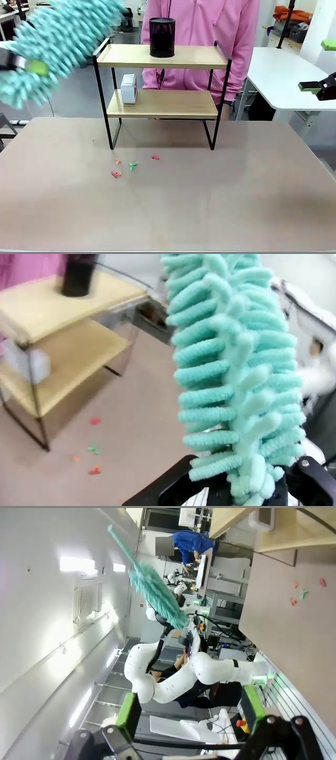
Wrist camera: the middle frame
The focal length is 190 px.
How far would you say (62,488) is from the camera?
1.243 ft

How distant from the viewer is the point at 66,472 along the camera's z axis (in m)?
0.419

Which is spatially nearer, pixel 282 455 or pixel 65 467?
pixel 282 455

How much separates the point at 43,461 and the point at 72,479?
90mm

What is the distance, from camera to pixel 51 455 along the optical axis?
16.70 inches

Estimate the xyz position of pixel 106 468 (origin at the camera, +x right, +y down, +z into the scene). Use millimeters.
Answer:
(-194, 232, 506)

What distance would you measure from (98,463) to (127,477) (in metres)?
0.099

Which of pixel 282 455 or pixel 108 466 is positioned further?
pixel 108 466

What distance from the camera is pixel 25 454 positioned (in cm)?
37.1

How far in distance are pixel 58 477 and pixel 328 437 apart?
2763 millimetres

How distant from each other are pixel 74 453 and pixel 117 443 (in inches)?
6.13

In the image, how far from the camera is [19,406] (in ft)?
1.485

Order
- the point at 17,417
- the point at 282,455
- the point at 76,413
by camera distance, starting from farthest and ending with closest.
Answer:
1. the point at 76,413
2. the point at 17,417
3. the point at 282,455

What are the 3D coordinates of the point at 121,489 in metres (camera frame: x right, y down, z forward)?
(-0.144, 0.287, 0.479)

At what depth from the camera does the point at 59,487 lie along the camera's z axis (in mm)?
374

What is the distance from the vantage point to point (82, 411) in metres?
0.609

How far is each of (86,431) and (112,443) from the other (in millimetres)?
92

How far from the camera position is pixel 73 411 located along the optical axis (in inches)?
23.00

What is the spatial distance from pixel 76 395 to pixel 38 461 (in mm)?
298

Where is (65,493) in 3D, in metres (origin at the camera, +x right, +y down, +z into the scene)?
(-0.266, 0.259, 0.375)

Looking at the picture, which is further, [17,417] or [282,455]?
[17,417]

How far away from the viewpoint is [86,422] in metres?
0.585

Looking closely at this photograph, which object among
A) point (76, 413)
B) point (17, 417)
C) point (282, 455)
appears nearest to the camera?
point (282, 455)
